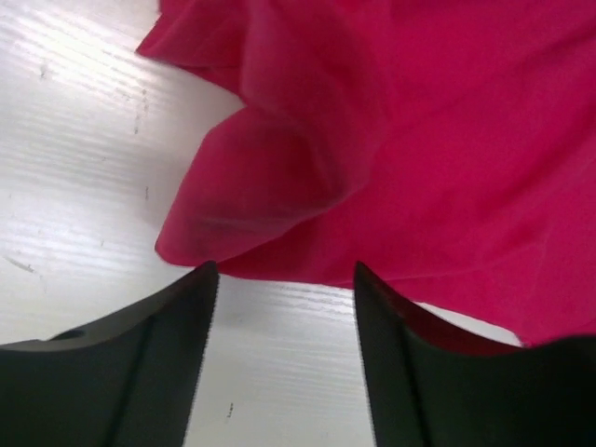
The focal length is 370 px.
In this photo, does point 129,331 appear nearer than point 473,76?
Yes

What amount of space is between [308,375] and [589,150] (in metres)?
0.224

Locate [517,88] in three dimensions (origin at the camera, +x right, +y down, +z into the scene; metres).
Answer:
(0.120, -0.076, 0.198)

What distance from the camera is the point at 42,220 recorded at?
0.167 meters

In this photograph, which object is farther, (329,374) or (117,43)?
(329,374)

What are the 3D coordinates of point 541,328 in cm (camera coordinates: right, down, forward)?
(18.1, 7.5, 26.9)

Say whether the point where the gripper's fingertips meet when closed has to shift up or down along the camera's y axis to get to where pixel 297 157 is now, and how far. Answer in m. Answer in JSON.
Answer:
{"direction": "up", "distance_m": 0.048}

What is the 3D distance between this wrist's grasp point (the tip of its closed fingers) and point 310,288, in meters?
0.070

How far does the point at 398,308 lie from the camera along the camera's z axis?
0.095m

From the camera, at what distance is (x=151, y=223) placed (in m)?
0.180

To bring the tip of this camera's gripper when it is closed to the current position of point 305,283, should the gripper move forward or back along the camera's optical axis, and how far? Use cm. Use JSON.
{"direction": "forward", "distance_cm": 6.4}

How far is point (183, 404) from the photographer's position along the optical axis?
0.331 ft

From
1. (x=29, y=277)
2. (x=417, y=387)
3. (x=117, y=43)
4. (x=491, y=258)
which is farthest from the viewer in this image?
(x=491, y=258)

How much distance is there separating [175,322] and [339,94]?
11.9 cm

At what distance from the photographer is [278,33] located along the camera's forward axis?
0.150 metres

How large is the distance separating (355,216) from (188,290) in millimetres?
111

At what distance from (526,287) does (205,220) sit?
0.221 m

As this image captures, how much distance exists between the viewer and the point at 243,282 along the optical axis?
0.668ft

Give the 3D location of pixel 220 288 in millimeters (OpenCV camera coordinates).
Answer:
(-43, 34, 201)

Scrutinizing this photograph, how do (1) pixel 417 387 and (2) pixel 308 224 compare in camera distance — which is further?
(2) pixel 308 224

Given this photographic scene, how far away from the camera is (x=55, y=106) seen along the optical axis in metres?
0.153

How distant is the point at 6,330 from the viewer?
0.180 meters

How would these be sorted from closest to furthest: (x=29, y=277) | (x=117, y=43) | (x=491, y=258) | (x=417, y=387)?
(x=417, y=387) < (x=117, y=43) < (x=29, y=277) < (x=491, y=258)

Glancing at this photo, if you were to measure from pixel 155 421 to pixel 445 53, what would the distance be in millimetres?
193

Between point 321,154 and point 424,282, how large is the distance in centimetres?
11.4

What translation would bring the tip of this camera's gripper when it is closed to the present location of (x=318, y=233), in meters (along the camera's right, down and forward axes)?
(0.017, -0.013, 0.046)

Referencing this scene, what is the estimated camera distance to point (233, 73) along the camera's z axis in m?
0.160
